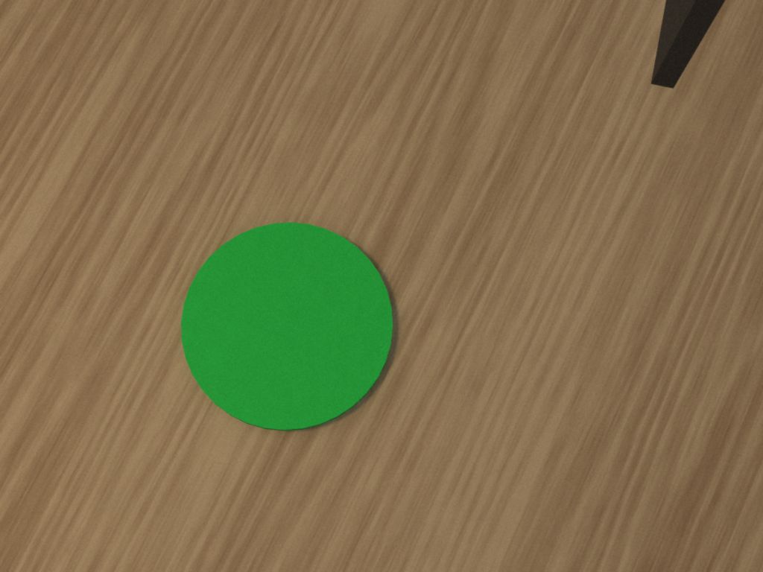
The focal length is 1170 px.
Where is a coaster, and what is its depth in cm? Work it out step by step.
Location: (287, 326)
Edge pixels: (212, 400), (361, 251)
Apparent span = √((361 - 212)² + (400 - 251)²) = 211 px
Physical span ≈ 8.7 cm
Distance = focal length · physical span / apparent span = 1170 · 8.7 / 211 = 48.2 cm
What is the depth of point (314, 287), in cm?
48.9
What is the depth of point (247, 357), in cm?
48.2
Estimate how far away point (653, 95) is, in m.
0.512
